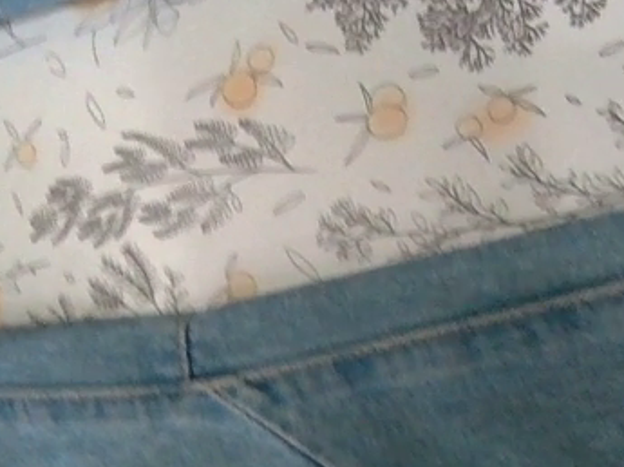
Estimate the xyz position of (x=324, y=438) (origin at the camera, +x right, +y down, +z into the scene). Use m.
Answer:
(0.003, 0.060, 0.207)

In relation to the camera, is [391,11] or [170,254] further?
[170,254]

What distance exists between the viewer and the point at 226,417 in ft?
0.72

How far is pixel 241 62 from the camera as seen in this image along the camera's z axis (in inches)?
8.46

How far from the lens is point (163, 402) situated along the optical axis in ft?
0.74

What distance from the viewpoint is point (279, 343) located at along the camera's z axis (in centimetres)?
21.1

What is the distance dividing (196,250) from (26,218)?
73 mm

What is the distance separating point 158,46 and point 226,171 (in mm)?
48

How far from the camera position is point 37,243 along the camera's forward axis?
0.25m

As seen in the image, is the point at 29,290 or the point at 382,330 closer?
the point at 382,330

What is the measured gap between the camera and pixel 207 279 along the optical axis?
0.22 m

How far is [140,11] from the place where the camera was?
229mm

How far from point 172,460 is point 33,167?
4.51 inches

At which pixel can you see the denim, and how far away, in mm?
(264, 449), 214 mm

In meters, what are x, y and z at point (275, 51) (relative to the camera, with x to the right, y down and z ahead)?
(-0.011, -0.054, 0.211)

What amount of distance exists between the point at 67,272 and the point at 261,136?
8.8 centimetres

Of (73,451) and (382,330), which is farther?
(73,451)

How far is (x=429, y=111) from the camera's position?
0.19 m
